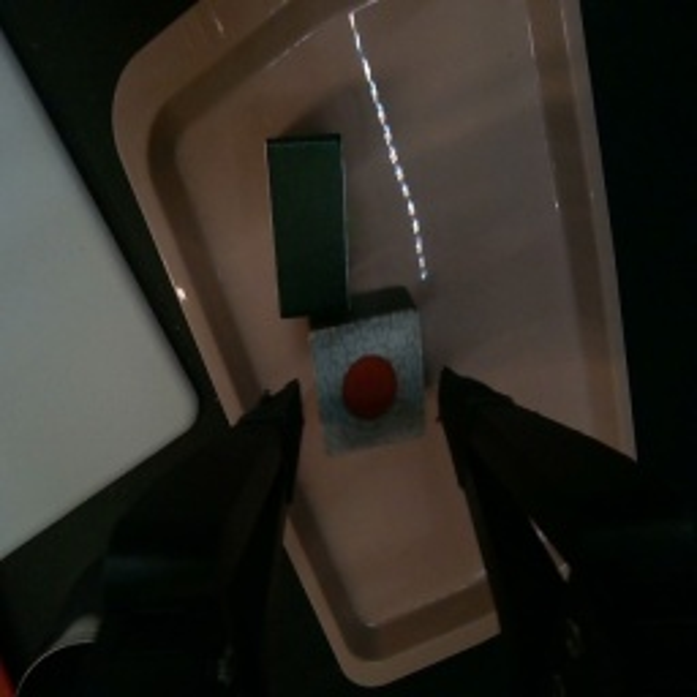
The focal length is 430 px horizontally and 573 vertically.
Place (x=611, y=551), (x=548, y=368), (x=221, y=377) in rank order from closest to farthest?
(x=611, y=551) → (x=221, y=377) → (x=548, y=368)

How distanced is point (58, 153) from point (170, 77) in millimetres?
44

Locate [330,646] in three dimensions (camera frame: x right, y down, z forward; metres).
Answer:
(-0.010, 0.105, 0.199)

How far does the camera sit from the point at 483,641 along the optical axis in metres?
0.212

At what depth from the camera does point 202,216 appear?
0.144m

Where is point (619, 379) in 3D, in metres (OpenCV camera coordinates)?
(0.108, 0.009, 0.170)

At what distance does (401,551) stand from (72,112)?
17.7 centimetres

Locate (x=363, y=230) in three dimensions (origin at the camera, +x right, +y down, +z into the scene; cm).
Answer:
(0.4, -3.2, 15.1)

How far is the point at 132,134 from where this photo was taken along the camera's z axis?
0.125 meters

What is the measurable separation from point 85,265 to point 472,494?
0.451 ft

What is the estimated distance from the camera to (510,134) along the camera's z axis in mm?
148

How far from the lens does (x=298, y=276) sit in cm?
11.9

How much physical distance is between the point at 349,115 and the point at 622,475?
11.0 centimetres

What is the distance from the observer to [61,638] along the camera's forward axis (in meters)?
0.153

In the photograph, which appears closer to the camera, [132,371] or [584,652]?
[584,652]

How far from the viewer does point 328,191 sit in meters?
0.114

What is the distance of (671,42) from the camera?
0.148m

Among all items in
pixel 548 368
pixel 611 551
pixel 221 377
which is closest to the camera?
pixel 611 551

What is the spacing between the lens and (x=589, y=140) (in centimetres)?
14.4

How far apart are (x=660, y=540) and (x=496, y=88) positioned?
0.382 ft

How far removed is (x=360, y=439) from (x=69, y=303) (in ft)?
0.349

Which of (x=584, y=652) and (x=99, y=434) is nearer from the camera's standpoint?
(x=584, y=652)
